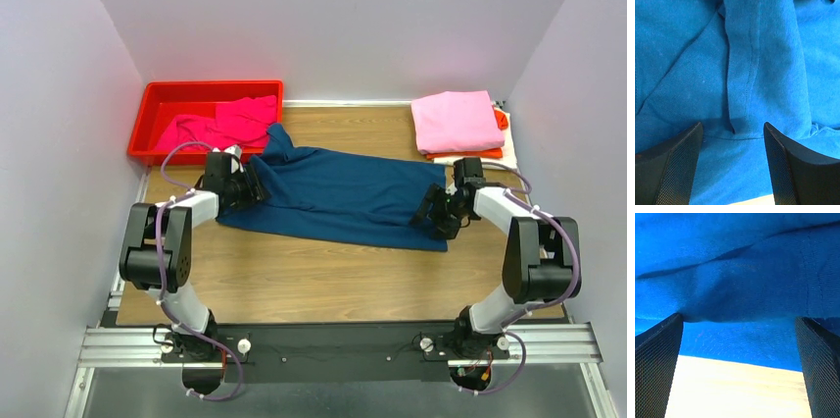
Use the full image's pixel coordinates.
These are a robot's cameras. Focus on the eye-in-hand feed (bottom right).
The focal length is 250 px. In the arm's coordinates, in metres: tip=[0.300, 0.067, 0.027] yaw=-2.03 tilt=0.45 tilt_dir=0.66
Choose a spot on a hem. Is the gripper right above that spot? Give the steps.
Hem: at (812, 284)
Where the gripper would land: (737, 318)
Error right in the image ~ 0.037 m
Error up in the image ~ 0.033 m
Image right, in the arm's axes = (cos(yaw), sin(yaw)) = (cos(-2.03), sin(-2.03)) = (-0.443, -0.896)
Image up, in the arm's axes = (-sin(yaw), cos(yaw)) = (0.896, -0.443)
Move = error right * image right + error up * image up = 0.037 * (-0.443, -0.896) + 0.033 * (0.896, -0.443) = (0.013, -0.048) m
New position = tip + move = (0.300, 0.067) + (0.013, -0.048) = (0.313, 0.019) m
Distance to move = sqrt(0.013**2 + (-0.048)**2) = 0.050 m
Lined up (within 0.02 m)? 0.050 >= 0.02, so no
